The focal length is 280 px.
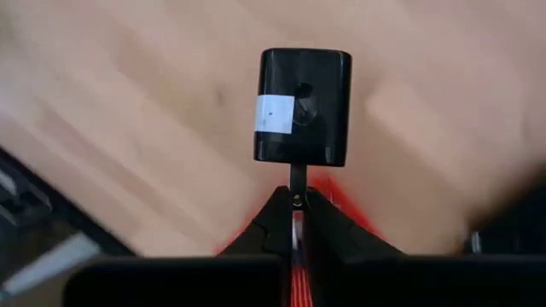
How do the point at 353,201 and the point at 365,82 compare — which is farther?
the point at 353,201

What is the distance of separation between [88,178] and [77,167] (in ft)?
0.06

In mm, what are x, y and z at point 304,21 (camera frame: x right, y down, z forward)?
(32, -126, 267)

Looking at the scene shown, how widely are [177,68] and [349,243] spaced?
0.935ft

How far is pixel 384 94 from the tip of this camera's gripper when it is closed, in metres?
0.20

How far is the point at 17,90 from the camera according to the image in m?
0.34

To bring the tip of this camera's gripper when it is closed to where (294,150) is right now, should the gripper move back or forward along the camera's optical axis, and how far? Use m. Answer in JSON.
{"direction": "back", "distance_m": 0.019}

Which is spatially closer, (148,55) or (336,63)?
(336,63)

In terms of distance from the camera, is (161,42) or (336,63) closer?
(336,63)

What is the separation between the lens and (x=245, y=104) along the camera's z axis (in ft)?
0.97

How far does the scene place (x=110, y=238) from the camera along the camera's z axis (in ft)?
1.20

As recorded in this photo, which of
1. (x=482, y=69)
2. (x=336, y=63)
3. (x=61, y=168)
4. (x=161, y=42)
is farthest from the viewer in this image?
(x=61, y=168)

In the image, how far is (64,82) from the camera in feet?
1.06

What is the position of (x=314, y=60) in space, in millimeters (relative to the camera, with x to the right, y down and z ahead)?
(14, -30, 90)

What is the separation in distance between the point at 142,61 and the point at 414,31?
278mm

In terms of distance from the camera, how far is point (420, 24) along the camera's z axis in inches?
9.94

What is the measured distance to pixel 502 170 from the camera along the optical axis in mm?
271

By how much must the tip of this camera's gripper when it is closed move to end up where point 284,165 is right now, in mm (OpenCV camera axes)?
(3, -3, 195)

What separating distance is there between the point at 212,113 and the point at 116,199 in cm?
17.4

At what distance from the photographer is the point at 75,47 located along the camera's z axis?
310 mm

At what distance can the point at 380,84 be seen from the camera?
269mm

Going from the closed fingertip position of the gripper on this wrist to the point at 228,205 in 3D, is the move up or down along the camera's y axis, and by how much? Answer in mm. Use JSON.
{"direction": "down", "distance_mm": 44}

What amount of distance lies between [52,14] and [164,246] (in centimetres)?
29.9

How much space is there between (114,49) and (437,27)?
32.9 cm

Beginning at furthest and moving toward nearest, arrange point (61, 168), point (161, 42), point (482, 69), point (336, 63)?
point (61, 168) > point (161, 42) > point (482, 69) > point (336, 63)

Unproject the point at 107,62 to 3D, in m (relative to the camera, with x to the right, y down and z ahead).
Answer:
(-0.184, -0.100, 0.308)

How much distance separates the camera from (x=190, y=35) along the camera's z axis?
0.941ft
